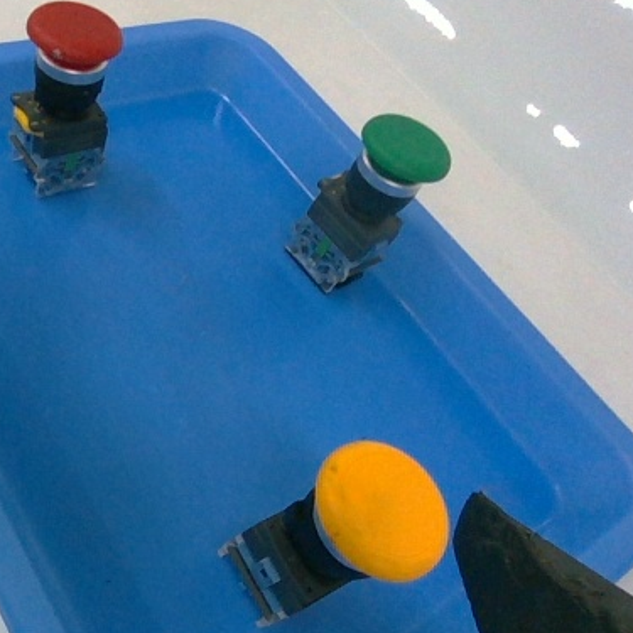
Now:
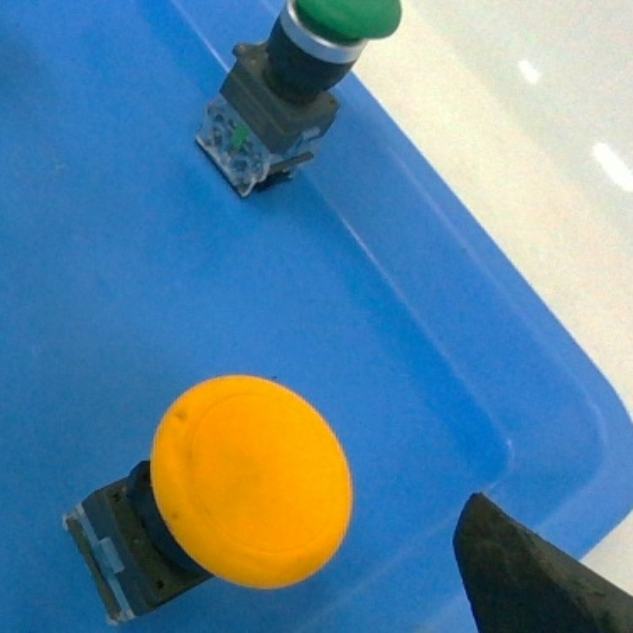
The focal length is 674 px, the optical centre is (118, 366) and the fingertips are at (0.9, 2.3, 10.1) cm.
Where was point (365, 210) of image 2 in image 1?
[424, 299]
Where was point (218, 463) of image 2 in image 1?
[361, 499]
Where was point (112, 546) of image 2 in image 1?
[270, 563]
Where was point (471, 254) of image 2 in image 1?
[514, 334]
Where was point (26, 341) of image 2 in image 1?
[175, 415]
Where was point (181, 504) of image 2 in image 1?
[340, 526]
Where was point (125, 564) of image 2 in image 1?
[281, 576]
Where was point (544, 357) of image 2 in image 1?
[580, 416]
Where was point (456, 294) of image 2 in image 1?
[503, 366]
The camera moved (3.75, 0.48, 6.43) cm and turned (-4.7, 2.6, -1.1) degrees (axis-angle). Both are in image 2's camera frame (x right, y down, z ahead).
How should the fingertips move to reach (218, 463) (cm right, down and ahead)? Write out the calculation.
Match in image 1: (361, 499)
Lens distortion: small
With the camera's turn undone = (361, 499) rotated by (4.7, -2.6, 1.1) degrees = (322, 445)
Shift in x = 322 − 218 = 104 px
Pixels from centre = 322 − 118 = 204 px
Depth = (focal length × move right − pixels from centre × move ahead) ÷ shift = (674 × 3.75 − 204 × 6.43) ÷ 104 = (2527.5 − 1311.72) ÷ 104 = 1215.78 ÷ 104 = 11.7 cm
Right of the camera = (x − centre x) × depth ÷ focal length = (218 − 118) × 11.7 ÷ 674 = 1.7 cm
Down from the camera = (y − centre y) × depth ÷ focal length = (463 − 366) × 11.7 ÷ 674 = 1.7 cm
Offset = (right, down, depth) − fingertips = (1.7, 1.7, 11.7) − (0.9, 2.3, 10.1) = (0.8, -0.6, 1.6) cm
Between the fingers? no
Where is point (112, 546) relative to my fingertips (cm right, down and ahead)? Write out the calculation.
Match in image 1: (270, 563)
Lens distortion: small
With the camera's turn undone = (270, 563) rotated by (4.7, -2.6, 1.1) degrees = (232, 505)
Shift in x = 232 − 112 = 120 px
Pixels from centre = 232 − 118 = 114 px
Depth = (focal length × move right − pixels from centre × move ahead) ÷ shift = (674 × 3.75 − 114 × 6.43) ÷ 120 = (2527.5 − 733.02) ÷ 120 = 1794.48 ÷ 120 = 15.0 cm
Right of the camera = (x − centre x) × depth ÷ focal length = (112 − 118) × 15.0 ÷ 674 = -0.1 cm
Down from the camera = (y − centre y) × depth ÷ focal length = (546 − 366) × 15.0 ÷ 674 = 4.0 cm
Offset = (right, down, depth) − fingertips = (-0.1, 4.0, 15.0) − (0.9, 2.3, 10.1) = (-1.0, 1.7, 4.9) cm
Between the fingers? no
